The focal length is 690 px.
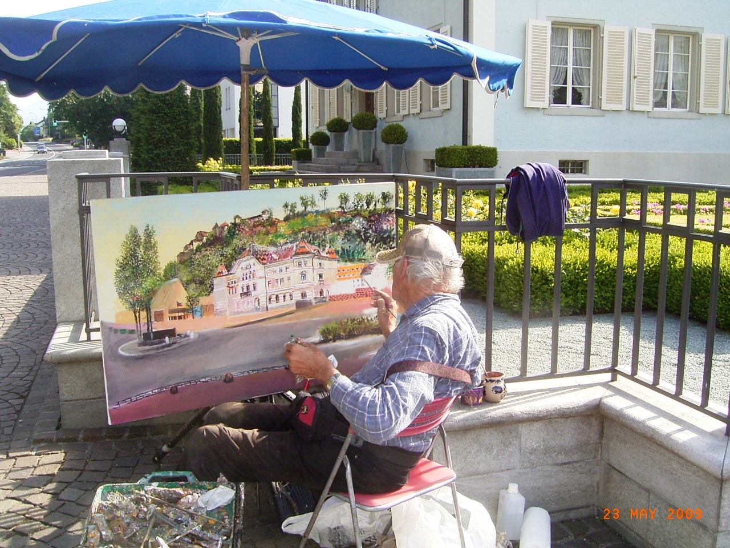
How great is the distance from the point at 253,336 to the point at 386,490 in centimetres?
104

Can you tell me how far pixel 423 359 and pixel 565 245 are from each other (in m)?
5.59

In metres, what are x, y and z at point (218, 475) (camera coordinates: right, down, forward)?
(-0.59, 0.82, 2.80)

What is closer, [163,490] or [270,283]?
[163,490]

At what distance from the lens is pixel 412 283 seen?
273cm

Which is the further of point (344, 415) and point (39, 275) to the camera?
point (39, 275)

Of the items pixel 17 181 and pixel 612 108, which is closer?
pixel 612 108

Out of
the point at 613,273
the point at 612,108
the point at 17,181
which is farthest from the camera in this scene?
the point at 17,181

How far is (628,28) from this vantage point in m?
15.1

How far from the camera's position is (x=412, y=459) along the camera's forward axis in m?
2.65

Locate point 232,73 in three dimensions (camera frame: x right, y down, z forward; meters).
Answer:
(-0.98, -1.48, 5.14)

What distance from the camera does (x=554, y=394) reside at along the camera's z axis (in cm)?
367

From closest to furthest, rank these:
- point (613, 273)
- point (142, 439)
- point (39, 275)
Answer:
1. point (142, 439)
2. point (613, 273)
3. point (39, 275)

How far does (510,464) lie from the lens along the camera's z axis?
11.7 ft

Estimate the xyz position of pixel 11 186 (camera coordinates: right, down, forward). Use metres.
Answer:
(-14.71, -3.65, 28.89)

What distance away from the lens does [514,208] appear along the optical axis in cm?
347

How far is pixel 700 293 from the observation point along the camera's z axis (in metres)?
6.22

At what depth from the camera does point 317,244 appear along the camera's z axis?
344 centimetres

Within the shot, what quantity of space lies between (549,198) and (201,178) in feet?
9.95

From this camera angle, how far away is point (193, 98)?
840 inches

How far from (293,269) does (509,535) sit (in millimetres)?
1701

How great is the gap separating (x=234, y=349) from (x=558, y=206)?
1730mm

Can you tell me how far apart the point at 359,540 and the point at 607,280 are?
4.76 metres
